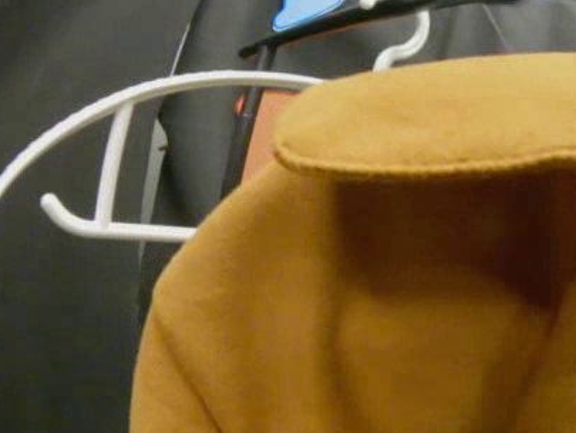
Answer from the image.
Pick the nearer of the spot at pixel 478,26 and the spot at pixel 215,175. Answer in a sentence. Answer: Between the spot at pixel 215,175 and the spot at pixel 478,26, the nearer to the camera turns out to be the spot at pixel 478,26.
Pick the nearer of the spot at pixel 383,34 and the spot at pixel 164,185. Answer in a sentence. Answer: Between the spot at pixel 164,185 and the spot at pixel 383,34, the nearer to the camera turns out to be the spot at pixel 383,34.
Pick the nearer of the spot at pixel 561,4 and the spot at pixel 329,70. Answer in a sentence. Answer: Between the spot at pixel 329,70 and the spot at pixel 561,4, the nearer to the camera turns out to be the spot at pixel 561,4.
